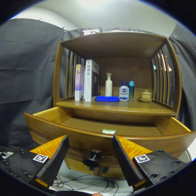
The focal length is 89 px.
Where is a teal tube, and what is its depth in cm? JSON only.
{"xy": [131, 90], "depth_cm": 51.0}
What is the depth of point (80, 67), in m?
0.480
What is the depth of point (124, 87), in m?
0.505
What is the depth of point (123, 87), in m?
0.506
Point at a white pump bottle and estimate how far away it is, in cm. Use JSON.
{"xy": [108, 84], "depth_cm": 54.9}
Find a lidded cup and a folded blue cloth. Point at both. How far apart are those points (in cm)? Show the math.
Lidded cup: pixel (146, 96), depth ~ 46.6 cm
Folded blue cloth: pixel (107, 99), depth ~ 49.9 cm
Gap across the image ~ 23.4 cm
Depth gap = 49.9 - 46.6 = 3.3 cm
Distance = sqrt(gap across the image**2 + depth gap**2) = sqrt(23.4**2 + 3.3**2) = 23.6 cm
